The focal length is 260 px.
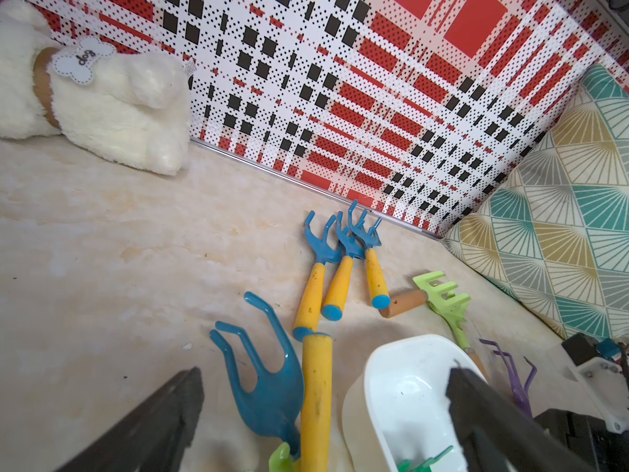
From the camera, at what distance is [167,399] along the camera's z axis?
81mm

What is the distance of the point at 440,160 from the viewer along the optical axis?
0.572 metres

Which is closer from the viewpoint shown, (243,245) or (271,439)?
(271,439)

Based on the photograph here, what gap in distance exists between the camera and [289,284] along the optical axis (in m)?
0.339

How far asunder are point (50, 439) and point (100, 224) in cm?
18.0

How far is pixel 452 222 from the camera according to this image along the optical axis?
68.6cm

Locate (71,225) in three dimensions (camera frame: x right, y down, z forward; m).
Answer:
(-0.238, -0.010, 0.268)

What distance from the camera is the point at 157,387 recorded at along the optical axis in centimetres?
21.1

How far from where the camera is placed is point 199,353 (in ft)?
0.789

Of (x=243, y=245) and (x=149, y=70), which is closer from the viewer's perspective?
(x=149, y=70)

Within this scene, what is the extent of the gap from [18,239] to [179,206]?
0.461 ft

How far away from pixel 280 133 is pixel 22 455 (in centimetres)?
48.2

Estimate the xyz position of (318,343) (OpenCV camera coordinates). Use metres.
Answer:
(0.004, 0.083, 0.218)

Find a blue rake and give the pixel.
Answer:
[267, 379]

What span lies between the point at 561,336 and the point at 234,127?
0.806 m

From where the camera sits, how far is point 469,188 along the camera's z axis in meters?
0.623

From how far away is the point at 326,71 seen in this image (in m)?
0.448

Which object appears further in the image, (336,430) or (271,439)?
(336,430)
